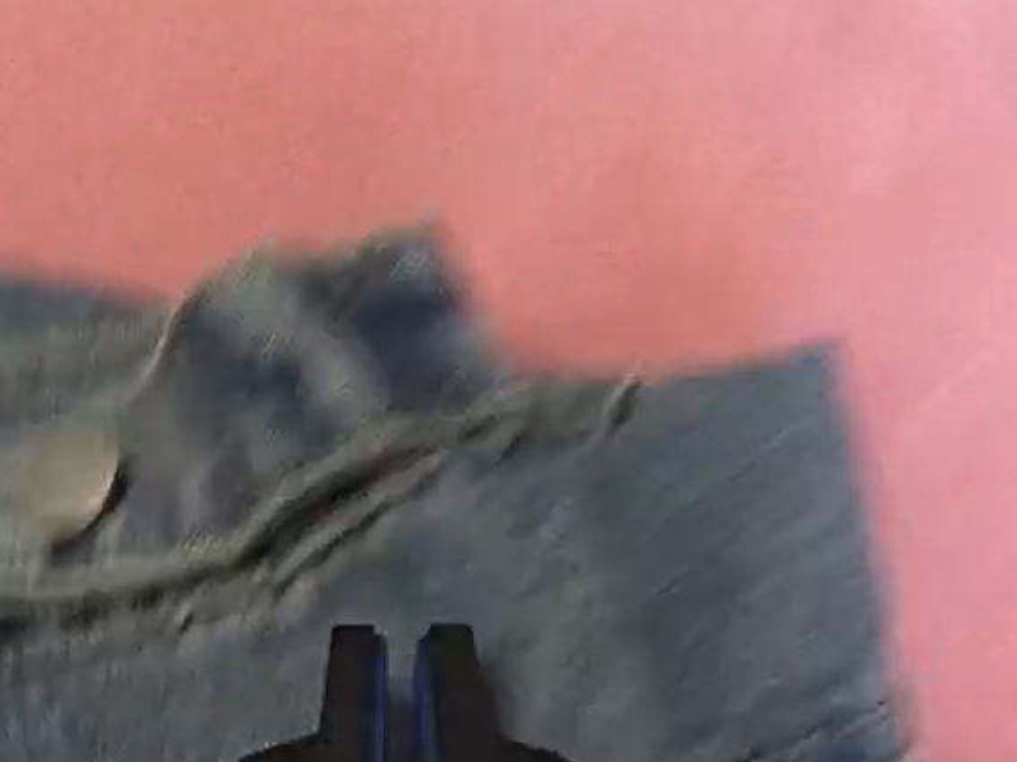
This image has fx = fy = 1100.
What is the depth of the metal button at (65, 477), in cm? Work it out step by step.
Physical size ≈ 1.8 cm
Edge pixels: (28, 515), (112, 431)
Size in the image = √((112 - 28)² + (515 - 431)²) = 119 px
Distance = focal length × physical size / size in the image = 1100 × 1.8 / 119 = 16.6 cm
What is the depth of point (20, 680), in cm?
14.0
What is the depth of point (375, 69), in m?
0.197
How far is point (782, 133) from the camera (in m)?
0.173
